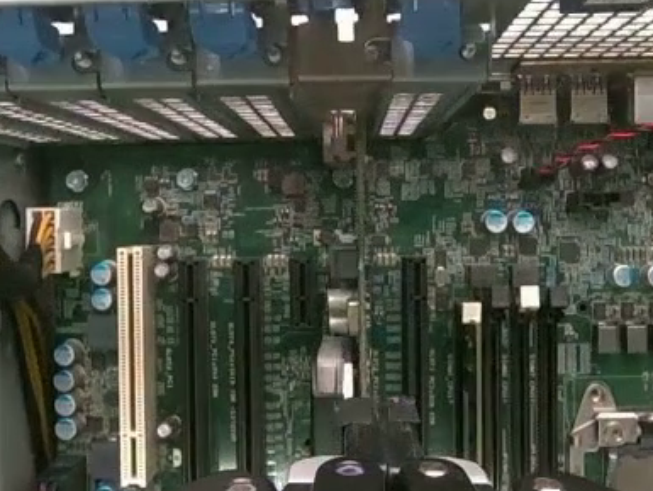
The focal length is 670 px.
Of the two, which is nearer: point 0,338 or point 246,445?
point 0,338

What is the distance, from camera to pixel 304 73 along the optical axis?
13.9cm

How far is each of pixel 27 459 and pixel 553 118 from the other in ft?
0.735

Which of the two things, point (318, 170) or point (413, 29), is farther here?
point (318, 170)

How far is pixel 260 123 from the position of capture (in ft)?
0.649

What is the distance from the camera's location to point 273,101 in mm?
160

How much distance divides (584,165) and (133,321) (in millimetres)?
168

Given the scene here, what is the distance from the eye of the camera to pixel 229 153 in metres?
0.247

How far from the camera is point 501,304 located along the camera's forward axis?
0.226m

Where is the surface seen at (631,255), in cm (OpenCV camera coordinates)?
(11.2, 0.4, 24.2)

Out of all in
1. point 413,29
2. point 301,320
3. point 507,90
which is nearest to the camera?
point 413,29

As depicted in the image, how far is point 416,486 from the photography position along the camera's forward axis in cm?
10.6

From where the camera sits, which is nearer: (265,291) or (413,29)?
(413,29)

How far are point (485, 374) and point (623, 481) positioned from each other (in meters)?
0.065

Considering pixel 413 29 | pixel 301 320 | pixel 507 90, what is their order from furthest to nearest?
pixel 301 320 → pixel 507 90 → pixel 413 29

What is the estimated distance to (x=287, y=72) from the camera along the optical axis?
14.0 centimetres

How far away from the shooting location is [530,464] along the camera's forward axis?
0.246 meters

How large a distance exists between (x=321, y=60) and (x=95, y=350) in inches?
6.31

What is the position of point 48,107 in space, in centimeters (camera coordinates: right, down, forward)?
(-6.8, -3.4, 16.2)

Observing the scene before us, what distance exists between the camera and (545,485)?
4.12 inches

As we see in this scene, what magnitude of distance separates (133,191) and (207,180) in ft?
0.092

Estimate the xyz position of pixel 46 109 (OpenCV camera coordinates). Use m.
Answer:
(-0.069, -0.034, 0.165)

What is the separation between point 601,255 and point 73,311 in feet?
0.642
